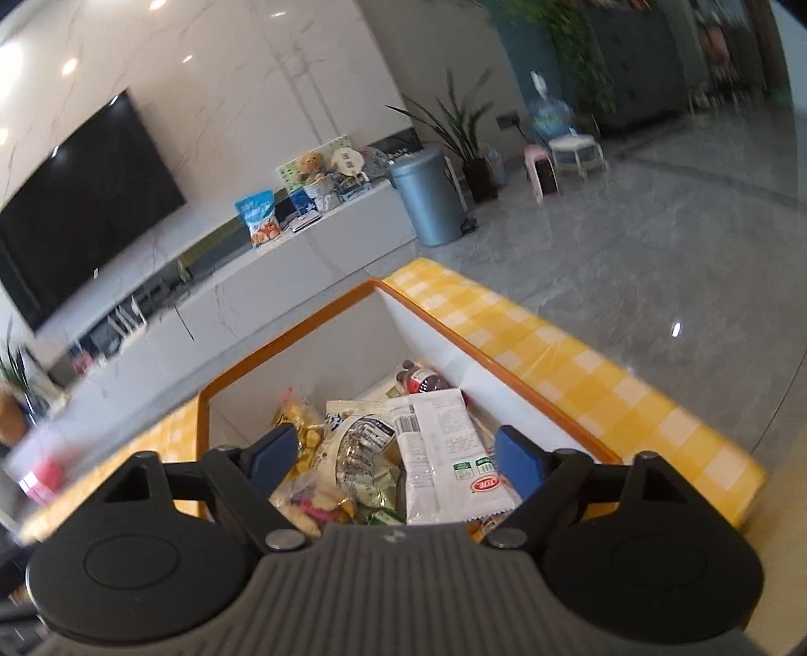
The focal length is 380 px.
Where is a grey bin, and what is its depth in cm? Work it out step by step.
Location: (428, 202)
Endpoints: (406, 210), (454, 186)
Span in the image = √((454 - 406)² + (210 - 186)²) = 54 px
Real span ≈ 22.6 cm
Distance from the camera = focal length × real span / span in the image = 380 × 22.6 / 54 = 159.0 cm
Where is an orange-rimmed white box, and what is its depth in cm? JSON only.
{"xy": [302, 328], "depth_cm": 34.8}
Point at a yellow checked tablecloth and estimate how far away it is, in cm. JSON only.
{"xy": [579, 374], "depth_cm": 31.4}
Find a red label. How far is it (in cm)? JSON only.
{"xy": [423, 379], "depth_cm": 34.5}
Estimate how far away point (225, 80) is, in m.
1.312
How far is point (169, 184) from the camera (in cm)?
136.9
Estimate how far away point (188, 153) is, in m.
1.406
